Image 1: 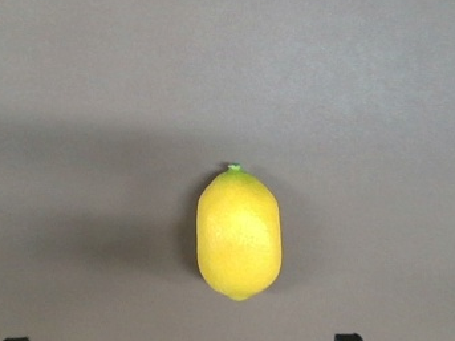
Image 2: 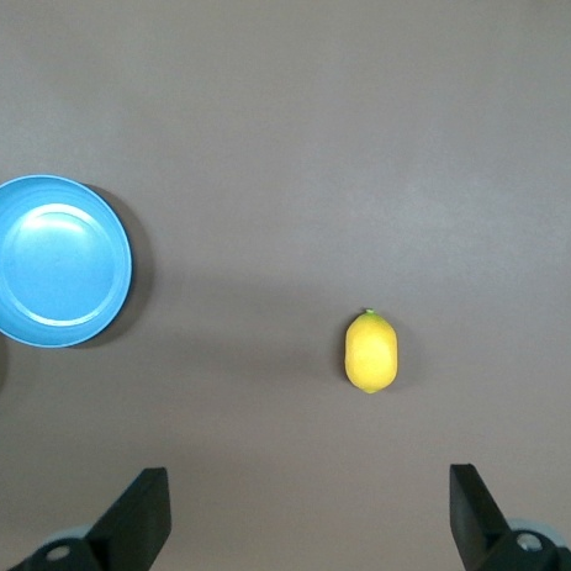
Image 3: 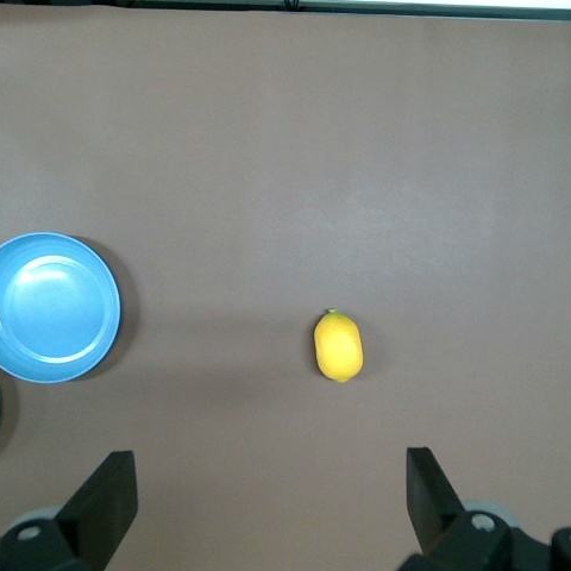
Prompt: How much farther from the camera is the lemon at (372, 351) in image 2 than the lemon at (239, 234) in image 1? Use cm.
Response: 17.9 cm.

